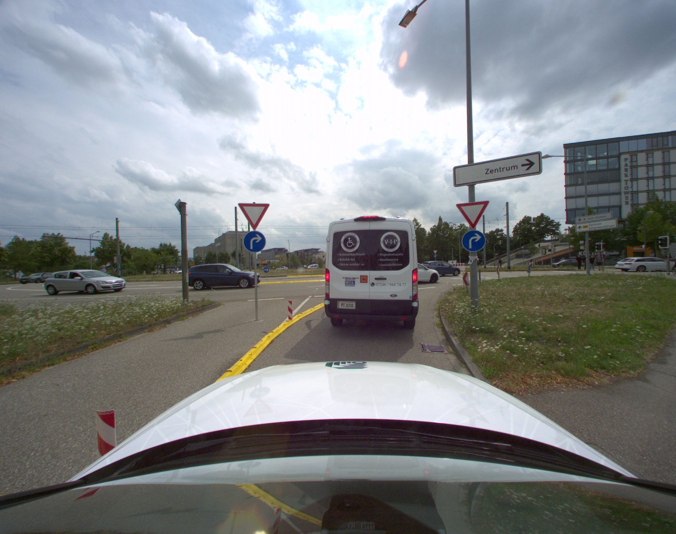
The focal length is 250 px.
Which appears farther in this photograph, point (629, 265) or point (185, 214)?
point (629, 265)

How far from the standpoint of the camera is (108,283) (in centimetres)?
1563

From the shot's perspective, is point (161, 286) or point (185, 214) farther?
point (161, 286)

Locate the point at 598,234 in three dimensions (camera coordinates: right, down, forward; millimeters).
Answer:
(48109, -5845, 47503)

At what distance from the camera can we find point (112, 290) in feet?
52.9

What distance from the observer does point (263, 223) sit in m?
7.43

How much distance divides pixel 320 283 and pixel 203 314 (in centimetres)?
1082

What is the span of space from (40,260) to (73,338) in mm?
67096

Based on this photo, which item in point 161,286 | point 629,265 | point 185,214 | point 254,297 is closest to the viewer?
point 185,214

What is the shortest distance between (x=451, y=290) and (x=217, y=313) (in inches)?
391

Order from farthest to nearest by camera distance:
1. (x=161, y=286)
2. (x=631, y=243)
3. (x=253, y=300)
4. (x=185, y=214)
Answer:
1. (x=631, y=243)
2. (x=161, y=286)
3. (x=253, y=300)
4. (x=185, y=214)

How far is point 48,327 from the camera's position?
4.41 m

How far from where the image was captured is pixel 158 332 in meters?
5.84

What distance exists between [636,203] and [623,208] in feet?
8.44

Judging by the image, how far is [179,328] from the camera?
6.21 m

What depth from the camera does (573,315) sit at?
6.13 metres

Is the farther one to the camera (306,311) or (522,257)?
(522,257)

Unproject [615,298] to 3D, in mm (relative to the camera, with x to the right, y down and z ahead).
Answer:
(8933, 1083, 8278)

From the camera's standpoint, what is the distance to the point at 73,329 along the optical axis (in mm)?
5006

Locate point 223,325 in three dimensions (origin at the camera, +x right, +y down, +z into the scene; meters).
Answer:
(-2.99, 1.49, 6.35)

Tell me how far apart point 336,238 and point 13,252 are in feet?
254

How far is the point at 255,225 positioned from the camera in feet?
22.9

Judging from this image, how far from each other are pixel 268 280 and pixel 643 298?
21.9 meters
